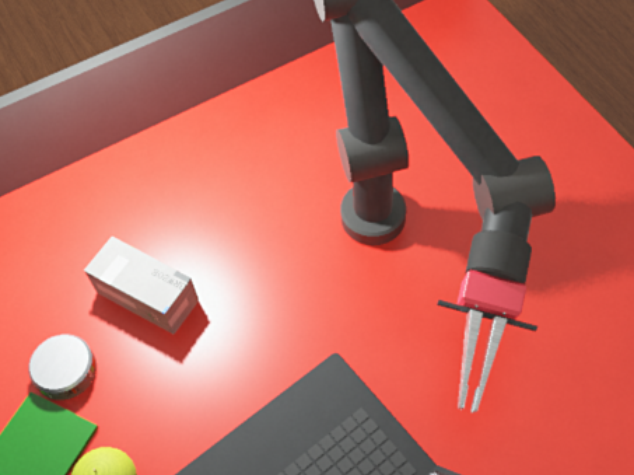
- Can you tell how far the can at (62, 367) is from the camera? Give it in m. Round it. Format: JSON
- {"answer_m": 1.2}
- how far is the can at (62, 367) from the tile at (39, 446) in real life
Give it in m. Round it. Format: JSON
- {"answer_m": 0.1}
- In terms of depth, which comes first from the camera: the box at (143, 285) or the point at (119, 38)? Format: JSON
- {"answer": "box at (143, 285)"}
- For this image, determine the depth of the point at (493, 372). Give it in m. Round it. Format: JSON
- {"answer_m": 1.2}
